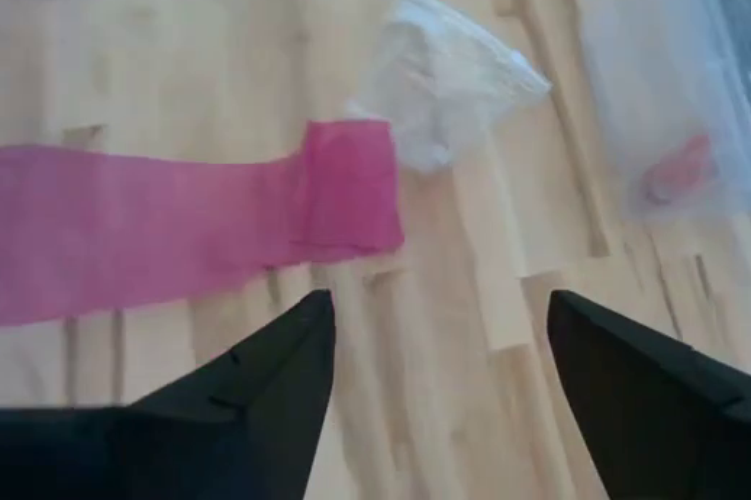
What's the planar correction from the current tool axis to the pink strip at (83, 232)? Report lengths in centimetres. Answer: 25 cm to the left / 7 cm down
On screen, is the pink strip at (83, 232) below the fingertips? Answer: no
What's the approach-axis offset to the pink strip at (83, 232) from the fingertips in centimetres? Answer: about 24 cm
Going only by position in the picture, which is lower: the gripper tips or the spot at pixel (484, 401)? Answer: the spot at pixel (484, 401)
